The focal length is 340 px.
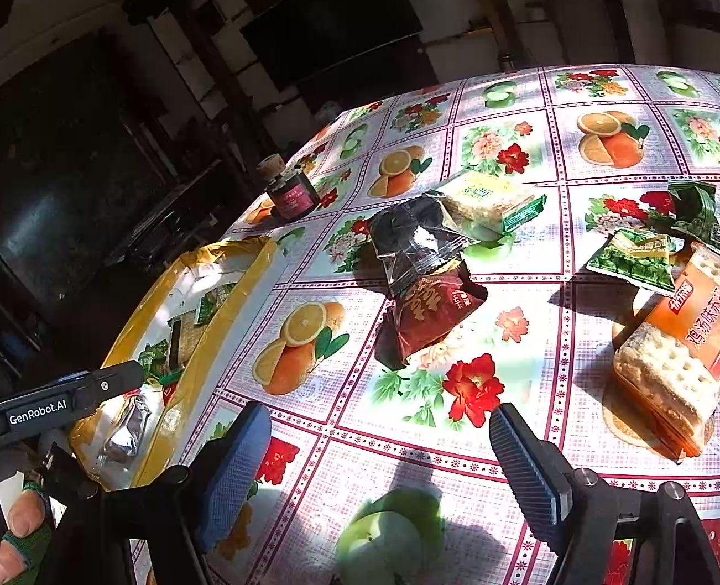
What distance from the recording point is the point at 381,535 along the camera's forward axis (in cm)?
13.1

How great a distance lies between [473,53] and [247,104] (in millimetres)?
1916

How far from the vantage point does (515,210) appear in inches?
9.01

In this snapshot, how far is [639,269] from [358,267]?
22.3 centimetres

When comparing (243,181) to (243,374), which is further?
(243,181)

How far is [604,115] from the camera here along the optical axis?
25.0 cm

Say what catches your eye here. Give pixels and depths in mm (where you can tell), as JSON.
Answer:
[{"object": "dark red bag", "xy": [432, 313], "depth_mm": 183}, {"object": "shiny black wrapper", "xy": [412, 241], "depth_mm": 229}, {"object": "orange cracker pack", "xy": [689, 348]}, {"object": "small jar", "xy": [291, 192], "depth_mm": 427}, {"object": "bare desk", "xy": [495, 486], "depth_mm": 127}, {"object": "green pea packet", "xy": [636, 261], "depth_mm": 138}]

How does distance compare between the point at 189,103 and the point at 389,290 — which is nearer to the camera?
the point at 389,290

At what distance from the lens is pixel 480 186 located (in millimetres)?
269

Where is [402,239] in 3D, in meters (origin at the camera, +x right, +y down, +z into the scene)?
(0.030, -0.037, 0.234)

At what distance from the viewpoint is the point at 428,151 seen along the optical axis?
0.38 m

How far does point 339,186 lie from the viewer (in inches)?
18.07

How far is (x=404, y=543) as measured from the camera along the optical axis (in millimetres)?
124

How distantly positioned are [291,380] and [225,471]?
160mm

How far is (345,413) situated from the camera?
0.20m

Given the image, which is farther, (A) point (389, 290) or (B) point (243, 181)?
(B) point (243, 181)

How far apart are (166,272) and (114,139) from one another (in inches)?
131.73

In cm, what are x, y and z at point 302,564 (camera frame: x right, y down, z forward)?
(-3.2, 13.9, 13.2)
